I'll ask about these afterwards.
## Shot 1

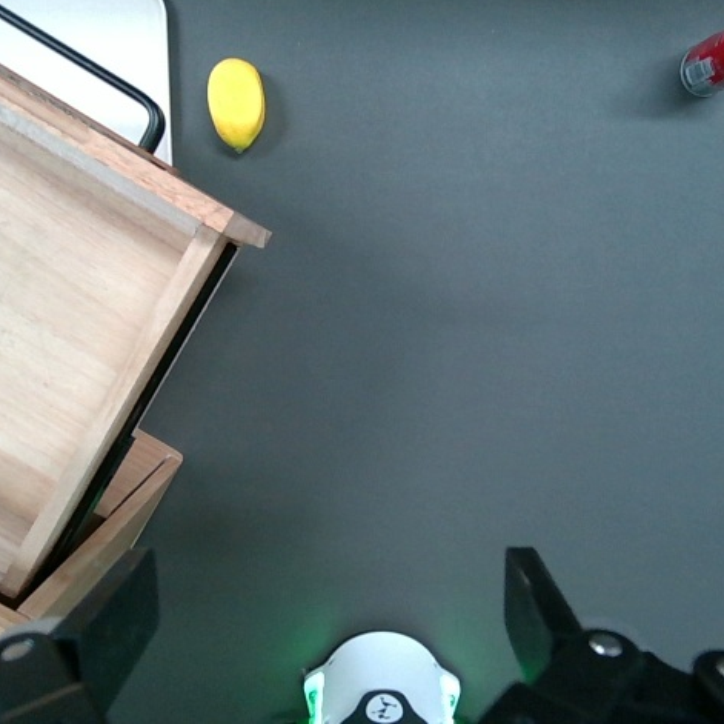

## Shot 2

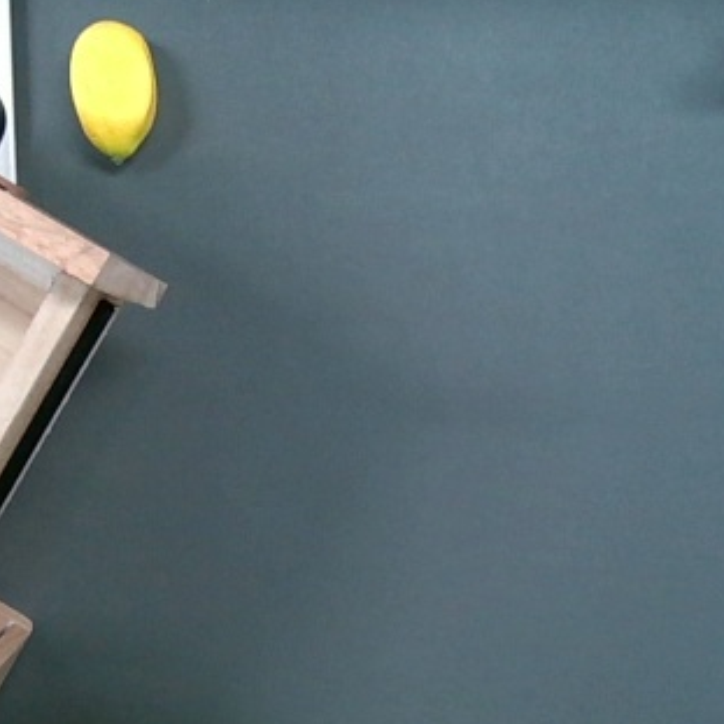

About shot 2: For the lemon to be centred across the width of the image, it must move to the right.
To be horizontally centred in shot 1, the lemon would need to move right.
